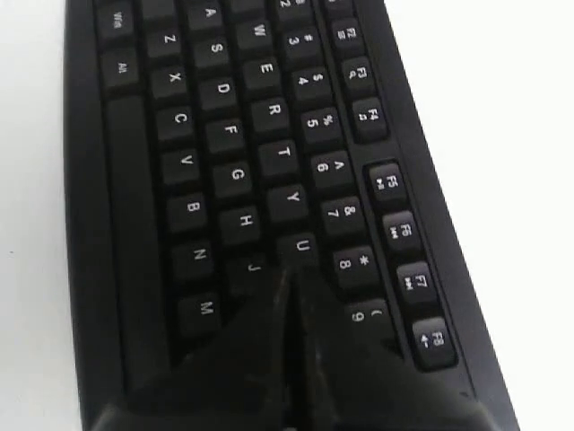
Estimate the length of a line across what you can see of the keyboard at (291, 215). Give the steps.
Actual size: about 14.8 cm
Opposite edges: (67, 215), (447, 215)
Size in pixels = 447 - 67 = 380 px
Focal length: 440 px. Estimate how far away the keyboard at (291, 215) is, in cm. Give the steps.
Depth = focal length * actual size / size in pixels = 440 * 14.8 / 380 = 17.1 cm
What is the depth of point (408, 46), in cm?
20.4
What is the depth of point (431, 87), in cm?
19.8
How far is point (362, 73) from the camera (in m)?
0.180
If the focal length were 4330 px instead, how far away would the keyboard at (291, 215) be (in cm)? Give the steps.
Depth = focal length * actual size / size in pixels = 4330 * 14.8 / 380 = 168.6 cm
